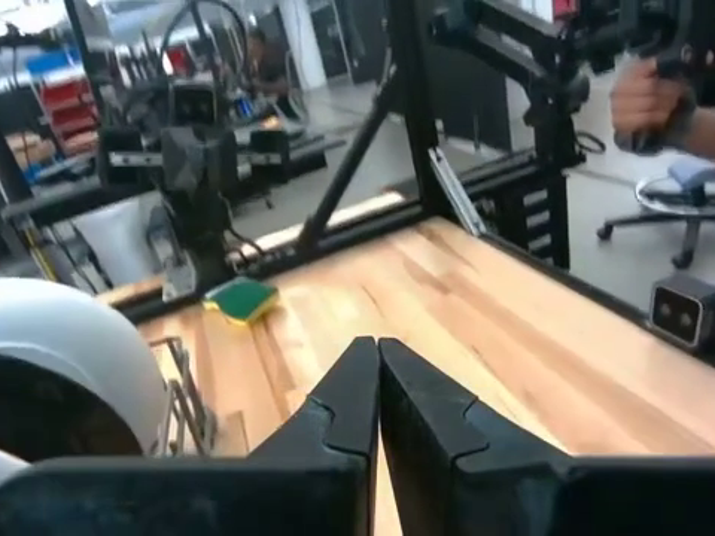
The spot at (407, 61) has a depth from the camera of 67.0 cm.
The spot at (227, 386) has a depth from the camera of 48.8 cm.
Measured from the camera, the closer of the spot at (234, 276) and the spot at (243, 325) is the spot at (243, 325).
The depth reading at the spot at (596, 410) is 36.5 cm.
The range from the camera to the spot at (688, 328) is 39.2 cm.
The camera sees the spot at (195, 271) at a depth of 68.4 cm.
